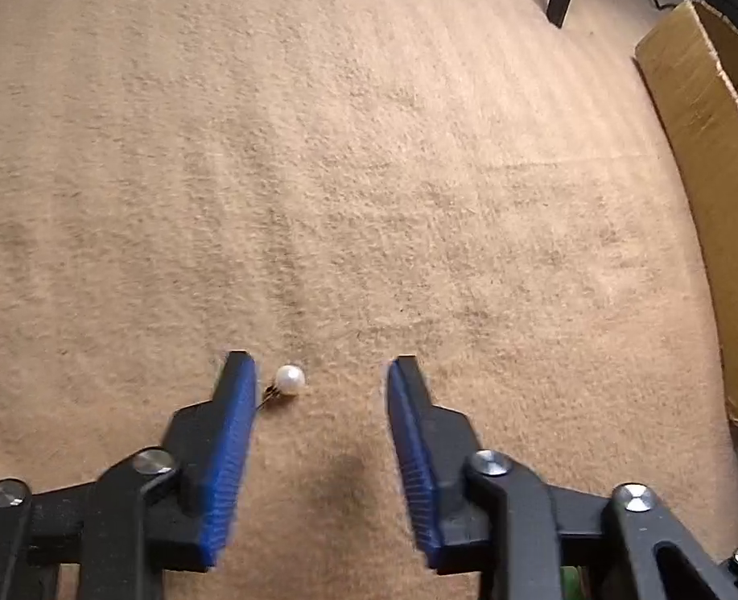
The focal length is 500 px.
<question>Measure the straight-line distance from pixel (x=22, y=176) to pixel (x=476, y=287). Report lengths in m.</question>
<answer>Straight-line distance, pixel (x=22, y=176) to pixel (x=476, y=287): 0.155 m.</answer>
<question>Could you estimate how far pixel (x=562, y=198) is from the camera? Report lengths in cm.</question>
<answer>The camera is separated from pixel (x=562, y=198) by 20.2 cm.</answer>
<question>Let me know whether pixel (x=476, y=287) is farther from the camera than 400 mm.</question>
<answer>No</answer>
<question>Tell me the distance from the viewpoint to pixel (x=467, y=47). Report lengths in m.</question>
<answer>The depth of pixel (x=467, y=47) is 0.214 m.</answer>
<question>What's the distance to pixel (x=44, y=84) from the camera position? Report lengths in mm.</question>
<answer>From the lens, pixel (x=44, y=84) is about 133 mm away.</answer>
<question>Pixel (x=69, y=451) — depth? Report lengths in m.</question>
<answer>Pixel (x=69, y=451) is at a depth of 0.109 m.</answer>
